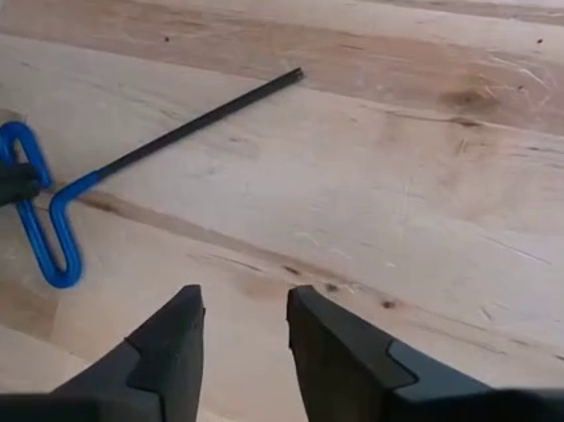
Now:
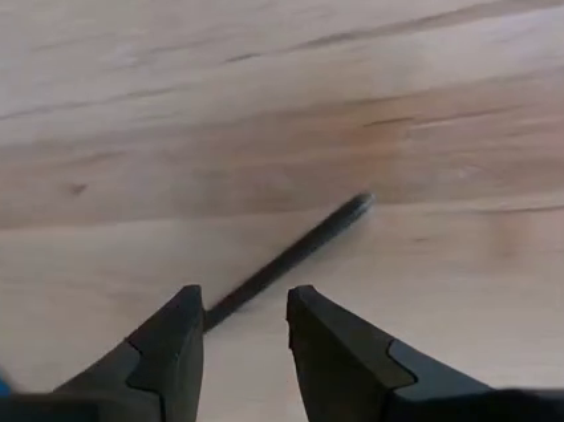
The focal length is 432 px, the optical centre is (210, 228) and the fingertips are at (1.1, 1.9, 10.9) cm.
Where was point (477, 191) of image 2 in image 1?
[385, 99]
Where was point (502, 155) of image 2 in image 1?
[403, 82]
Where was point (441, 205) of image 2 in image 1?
[365, 101]
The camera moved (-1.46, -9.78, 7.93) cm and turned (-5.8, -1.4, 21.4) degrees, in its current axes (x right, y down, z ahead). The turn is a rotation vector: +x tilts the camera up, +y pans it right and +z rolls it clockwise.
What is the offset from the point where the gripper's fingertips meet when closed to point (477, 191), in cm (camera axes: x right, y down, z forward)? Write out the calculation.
Match in image 1: (385, 99)
Lens distortion: small
Corrected for the turn = (385, 99) rotated by (5.8, 1.4, -21.4) degrees = (334, -12)
Disparity in y = -12 - 191 = -203 px
Pixels from centre = -12 - 228 = -240 px
Depth = (focal length · move down - pixels from centre · move ahead) / disparity = (432 · (-9.78) - (-240) · 7.93) / (-203) = (-4224.96 - (-1903.2)) / (-203) = -2321.76 / (-203) = 11.4 cm
Right of the camera = (x - centre x) · depth / focal length = (477 - 210) · 11.4 / 432 = 7.0 cm
Down from the camera = (y - centre y) · depth / focal length = (191 - 228) · 11.4 / 432 = -1.0 cm
From the fingertips = (right, down, depth) - fingertips = (7.0, -1.0, 11.4) - (1.1, 1.9, 10.9) = (5.9, -2.9, 0.5) cm
Between the fingers? no
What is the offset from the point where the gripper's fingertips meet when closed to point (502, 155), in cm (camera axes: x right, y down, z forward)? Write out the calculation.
Match in image 1: (403, 82)
Lens distortion: small
Corrected for the turn = (403, 82) rotated by (5.8, 1.4, -21.4) degrees = (346, -37)
Disparity in y = -37 - 155 = -192 px
Pixels from centre = -37 - 228 = -265 px
Depth = (focal length · move down - pixels from centre · move ahead) / disparity = (432 · (-9.78) - (-265) · 7.93) / (-192) = (-4224.96 - (-2101.45)) / (-192) = -2123.51 / (-192) = 11.1 cm
Right of the camera = (x - centre x) · depth / focal length = (502 - 210) · 11.1 / 432 = 7.5 cm
Down from the camera = (y - centre y) · depth / focal length = (155 - 228) · 11.1 / 432 = -1.9 cm
From the fingertips = (right, down, depth) - fingertips = (7.5, -1.9, 11.1) - (1.1, 1.9, 10.9) = (6.4, -3.8, 0.2) cm
Between the fingers? no
